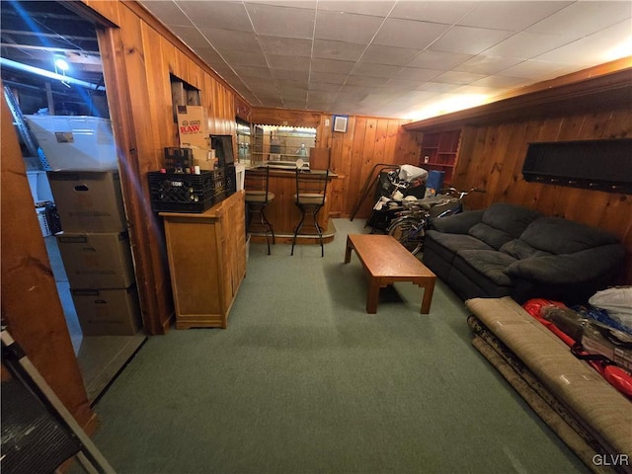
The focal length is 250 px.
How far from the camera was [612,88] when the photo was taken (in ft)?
5.94

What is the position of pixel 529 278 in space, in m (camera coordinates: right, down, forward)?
(1.71, 0.34, 1.99)

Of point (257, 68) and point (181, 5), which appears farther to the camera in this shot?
point (257, 68)

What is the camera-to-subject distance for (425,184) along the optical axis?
479cm

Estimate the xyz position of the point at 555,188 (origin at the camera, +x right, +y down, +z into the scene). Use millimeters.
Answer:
(2628, -536, 2729)

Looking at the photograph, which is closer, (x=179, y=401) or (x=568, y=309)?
(x=179, y=401)

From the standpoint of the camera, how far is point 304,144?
21.3 feet

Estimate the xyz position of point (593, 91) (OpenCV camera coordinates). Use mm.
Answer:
(2148, -1125, 1921)

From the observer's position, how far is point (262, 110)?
5.23 m

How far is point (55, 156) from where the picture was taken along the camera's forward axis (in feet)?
5.00

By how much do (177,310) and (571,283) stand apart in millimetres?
3087

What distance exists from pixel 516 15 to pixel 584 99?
4.14 feet

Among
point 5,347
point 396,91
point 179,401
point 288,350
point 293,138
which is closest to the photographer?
point 5,347

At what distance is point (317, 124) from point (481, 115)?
3.12 meters

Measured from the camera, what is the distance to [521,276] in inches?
79.7

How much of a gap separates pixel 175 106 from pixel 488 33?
7.87 ft

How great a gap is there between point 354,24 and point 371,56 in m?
0.60

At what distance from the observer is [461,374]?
1687mm

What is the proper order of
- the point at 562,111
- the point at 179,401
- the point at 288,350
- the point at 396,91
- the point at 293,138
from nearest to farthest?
the point at 179,401
the point at 288,350
the point at 562,111
the point at 396,91
the point at 293,138

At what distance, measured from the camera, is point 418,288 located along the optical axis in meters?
2.79

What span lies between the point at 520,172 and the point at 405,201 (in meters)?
1.49

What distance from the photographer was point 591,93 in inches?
77.4

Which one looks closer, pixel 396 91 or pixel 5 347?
pixel 5 347
